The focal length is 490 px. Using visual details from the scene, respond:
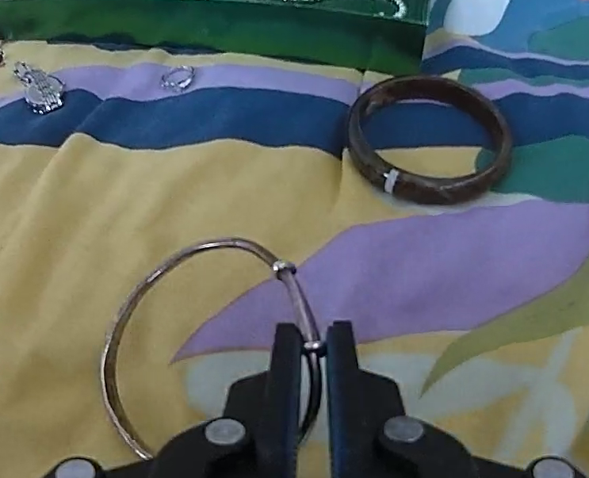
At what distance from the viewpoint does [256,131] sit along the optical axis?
219 mm

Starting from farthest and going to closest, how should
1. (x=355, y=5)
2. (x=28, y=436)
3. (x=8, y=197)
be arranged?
(x=355, y=5) → (x=8, y=197) → (x=28, y=436)

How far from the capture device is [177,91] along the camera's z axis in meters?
0.242

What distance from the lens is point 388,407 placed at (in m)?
0.091

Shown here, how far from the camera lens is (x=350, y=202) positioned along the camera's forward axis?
0.622 feet

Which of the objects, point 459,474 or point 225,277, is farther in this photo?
point 225,277

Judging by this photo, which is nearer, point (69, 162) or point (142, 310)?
point (142, 310)

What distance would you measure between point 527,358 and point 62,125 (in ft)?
0.775

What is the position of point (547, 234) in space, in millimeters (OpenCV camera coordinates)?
(98, -1, 171)

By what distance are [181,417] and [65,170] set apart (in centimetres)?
13.0

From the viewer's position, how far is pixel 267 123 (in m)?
0.222

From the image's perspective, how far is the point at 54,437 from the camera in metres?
0.139

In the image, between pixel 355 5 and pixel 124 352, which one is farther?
pixel 355 5

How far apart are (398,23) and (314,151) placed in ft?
0.263

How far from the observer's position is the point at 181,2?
24.0cm

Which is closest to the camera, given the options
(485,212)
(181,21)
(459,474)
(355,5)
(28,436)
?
(459,474)

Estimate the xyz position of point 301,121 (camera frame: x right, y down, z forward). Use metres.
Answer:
(0.003, -0.055, 0.222)

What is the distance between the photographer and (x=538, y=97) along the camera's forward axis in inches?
8.34

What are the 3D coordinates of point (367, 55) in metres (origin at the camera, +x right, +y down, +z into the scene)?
(0.038, -0.096, 0.239)

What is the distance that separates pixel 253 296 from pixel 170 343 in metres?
0.033

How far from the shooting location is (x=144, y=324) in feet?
0.540

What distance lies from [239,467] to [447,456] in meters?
0.035

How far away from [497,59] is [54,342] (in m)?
0.249
